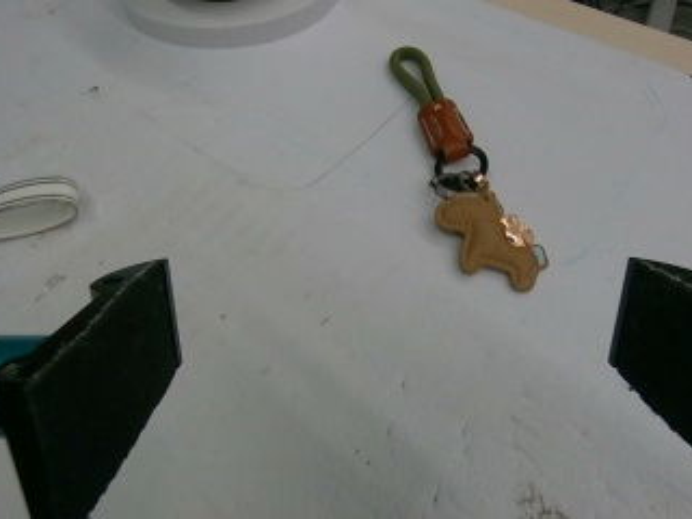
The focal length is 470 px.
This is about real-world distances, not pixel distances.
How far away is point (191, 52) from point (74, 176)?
0.12 meters

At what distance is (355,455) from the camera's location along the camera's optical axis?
0.570ft

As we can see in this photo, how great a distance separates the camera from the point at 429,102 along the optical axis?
0.873 ft

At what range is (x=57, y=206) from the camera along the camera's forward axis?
233 mm

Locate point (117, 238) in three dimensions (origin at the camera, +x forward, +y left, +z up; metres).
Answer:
(0.230, 0.112, 0.010)

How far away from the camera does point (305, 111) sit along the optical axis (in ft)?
0.93

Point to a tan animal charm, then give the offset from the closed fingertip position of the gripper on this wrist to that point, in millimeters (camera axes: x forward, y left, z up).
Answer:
[485,234], offset (106, -56, 18)

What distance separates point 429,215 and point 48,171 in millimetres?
208

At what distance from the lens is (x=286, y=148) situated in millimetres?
265

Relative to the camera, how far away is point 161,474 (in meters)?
0.17

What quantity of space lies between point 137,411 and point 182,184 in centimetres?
19.1

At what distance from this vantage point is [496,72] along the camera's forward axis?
11.95 inches

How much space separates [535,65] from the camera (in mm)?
307

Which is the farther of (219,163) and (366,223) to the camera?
(219,163)

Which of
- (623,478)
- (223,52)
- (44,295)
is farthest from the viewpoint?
(223,52)

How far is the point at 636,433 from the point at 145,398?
17.9 cm

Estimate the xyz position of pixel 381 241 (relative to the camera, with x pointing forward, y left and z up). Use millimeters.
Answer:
(228, -17, 9)

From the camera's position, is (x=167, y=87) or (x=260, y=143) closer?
(x=260, y=143)
